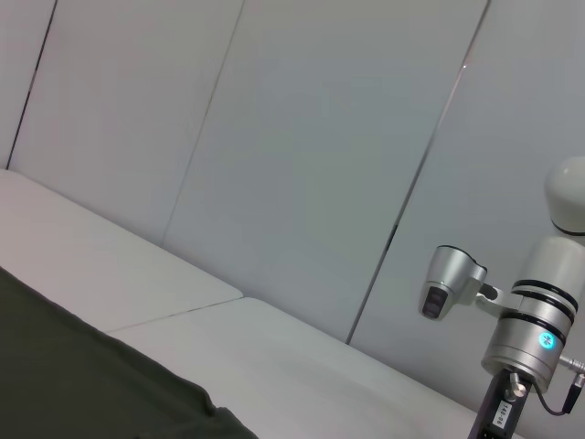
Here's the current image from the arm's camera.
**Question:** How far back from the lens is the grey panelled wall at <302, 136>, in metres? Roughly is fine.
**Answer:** 0.92 m

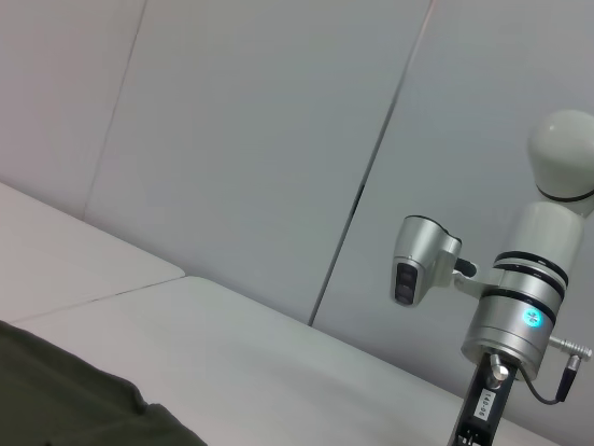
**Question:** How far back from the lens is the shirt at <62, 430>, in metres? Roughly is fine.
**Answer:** 0.46 m

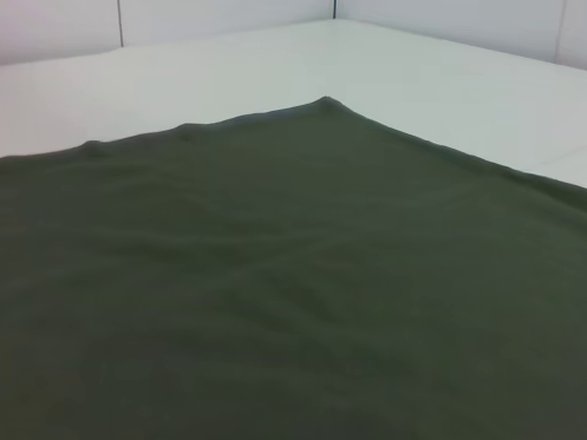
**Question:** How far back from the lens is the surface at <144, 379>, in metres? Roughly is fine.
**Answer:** 0.32 m

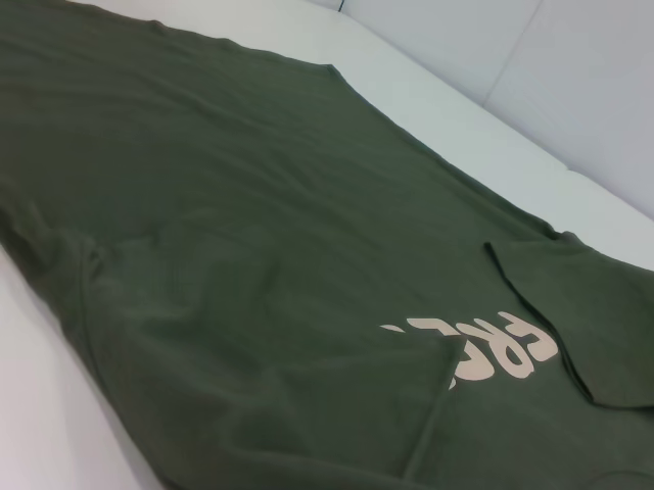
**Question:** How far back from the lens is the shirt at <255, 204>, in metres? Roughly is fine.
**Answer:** 0.42 m

